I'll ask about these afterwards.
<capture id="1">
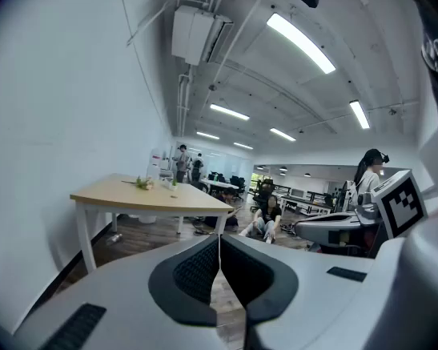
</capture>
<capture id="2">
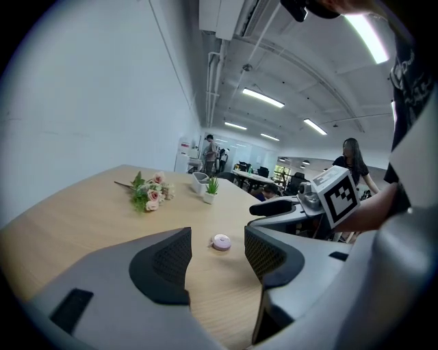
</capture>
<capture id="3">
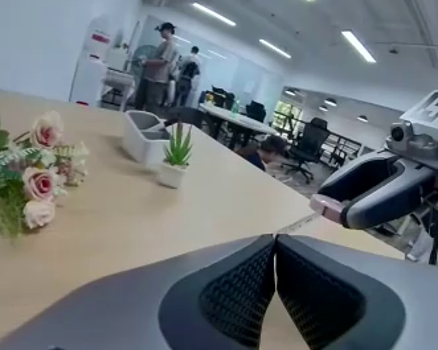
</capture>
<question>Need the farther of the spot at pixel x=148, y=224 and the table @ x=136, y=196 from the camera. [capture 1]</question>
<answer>spot at pixel x=148, y=224</answer>
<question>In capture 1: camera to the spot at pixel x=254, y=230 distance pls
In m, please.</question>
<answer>2.08</answer>
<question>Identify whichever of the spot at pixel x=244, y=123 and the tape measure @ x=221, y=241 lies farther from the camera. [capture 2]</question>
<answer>spot at pixel x=244, y=123</answer>
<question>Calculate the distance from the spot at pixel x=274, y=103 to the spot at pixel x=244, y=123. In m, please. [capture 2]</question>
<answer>2.55</answer>
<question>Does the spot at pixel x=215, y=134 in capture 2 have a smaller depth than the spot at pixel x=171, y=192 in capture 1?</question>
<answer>nope</answer>
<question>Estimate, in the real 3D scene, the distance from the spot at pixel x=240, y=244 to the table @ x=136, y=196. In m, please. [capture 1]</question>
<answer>0.78</answer>
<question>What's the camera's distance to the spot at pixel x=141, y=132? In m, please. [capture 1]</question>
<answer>1.96</answer>
